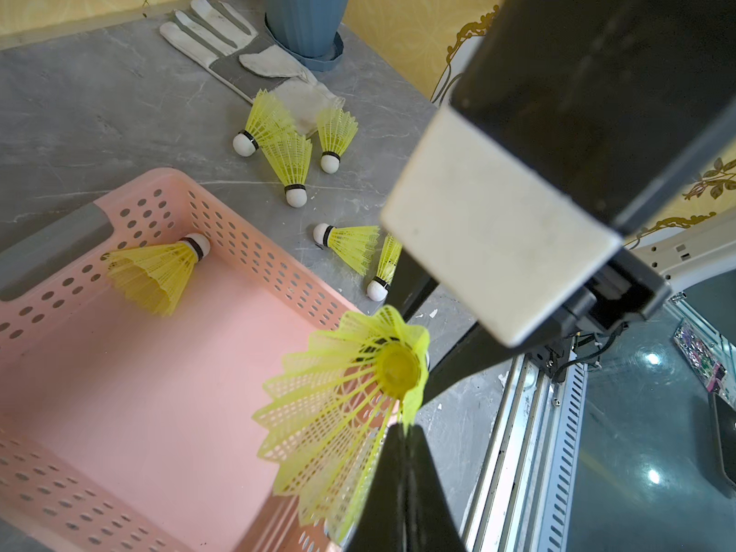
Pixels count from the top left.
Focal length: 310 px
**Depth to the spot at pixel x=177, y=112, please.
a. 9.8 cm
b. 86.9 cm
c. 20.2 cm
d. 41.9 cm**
d. 41.9 cm

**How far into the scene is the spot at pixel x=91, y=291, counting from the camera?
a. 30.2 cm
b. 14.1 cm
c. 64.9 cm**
a. 30.2 cm

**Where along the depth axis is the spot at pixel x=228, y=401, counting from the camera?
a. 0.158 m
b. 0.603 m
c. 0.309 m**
c. 0.309 m

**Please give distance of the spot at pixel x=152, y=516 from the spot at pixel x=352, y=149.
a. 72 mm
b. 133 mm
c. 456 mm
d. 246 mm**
c. 456 mm

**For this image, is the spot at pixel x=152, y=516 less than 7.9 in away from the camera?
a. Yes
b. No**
b. No

